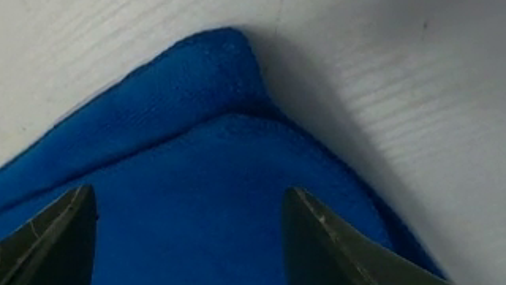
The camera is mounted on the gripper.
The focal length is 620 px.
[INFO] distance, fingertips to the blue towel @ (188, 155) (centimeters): 6.3
